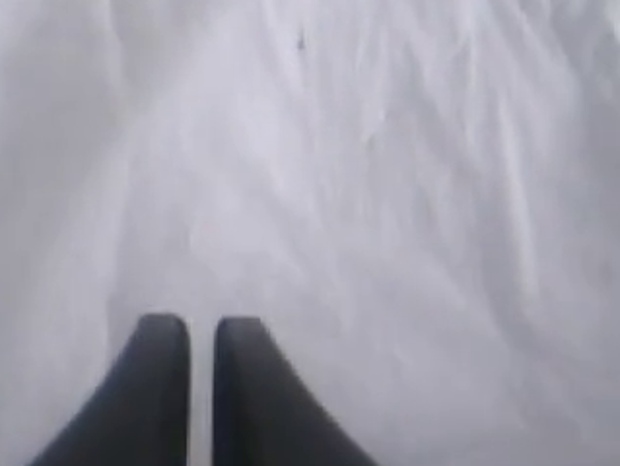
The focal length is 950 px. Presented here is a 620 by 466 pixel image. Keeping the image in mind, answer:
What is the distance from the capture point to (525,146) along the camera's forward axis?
0.344m

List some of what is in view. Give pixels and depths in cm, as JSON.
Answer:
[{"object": "white T-shirt", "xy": [288, 45], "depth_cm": 28.9}]

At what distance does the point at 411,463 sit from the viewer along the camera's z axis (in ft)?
1.001

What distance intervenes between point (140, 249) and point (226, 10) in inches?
2.98

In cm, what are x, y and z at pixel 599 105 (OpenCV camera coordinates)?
(10.8, -4.8, 36.9)

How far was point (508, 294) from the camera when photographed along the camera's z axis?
0.334 m

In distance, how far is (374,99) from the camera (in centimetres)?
30.8

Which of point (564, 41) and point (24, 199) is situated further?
point (564, 41)

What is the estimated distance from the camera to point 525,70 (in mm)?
348

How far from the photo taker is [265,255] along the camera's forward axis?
0.929ft

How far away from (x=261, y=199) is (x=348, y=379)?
0.061 meters

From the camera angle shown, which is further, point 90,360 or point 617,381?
point 617,381

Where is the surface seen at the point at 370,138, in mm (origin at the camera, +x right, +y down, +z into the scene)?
(19, -30, 306)

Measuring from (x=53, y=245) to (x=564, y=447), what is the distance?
0.192 meters

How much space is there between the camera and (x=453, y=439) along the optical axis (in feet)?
1.034

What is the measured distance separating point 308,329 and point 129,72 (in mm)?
93

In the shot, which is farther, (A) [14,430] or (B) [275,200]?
(B) [275,200]

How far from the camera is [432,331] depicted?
0.314 meters
